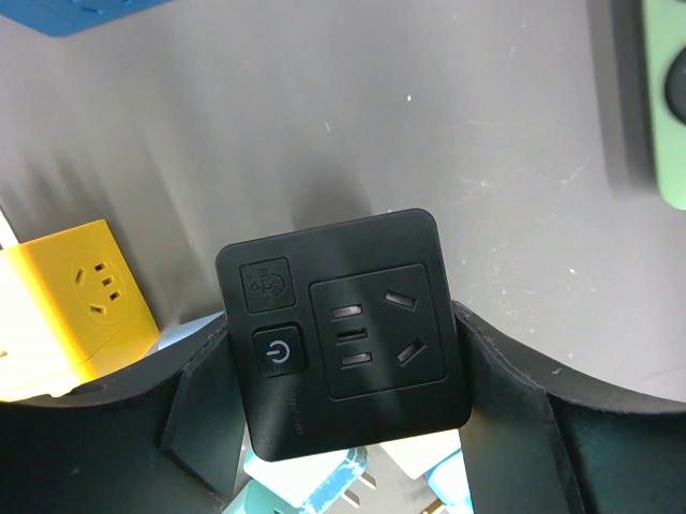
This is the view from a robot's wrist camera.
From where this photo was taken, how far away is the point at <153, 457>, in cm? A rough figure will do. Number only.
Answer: 7
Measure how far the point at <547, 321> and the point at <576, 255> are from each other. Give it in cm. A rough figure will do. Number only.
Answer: 4
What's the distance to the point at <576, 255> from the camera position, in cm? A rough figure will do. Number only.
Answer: 20
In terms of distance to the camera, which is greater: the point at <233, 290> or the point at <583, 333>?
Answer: point at <583, 333>
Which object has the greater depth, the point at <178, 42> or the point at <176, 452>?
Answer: point at <178, 42>
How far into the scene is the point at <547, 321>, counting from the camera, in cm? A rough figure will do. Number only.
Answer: 21
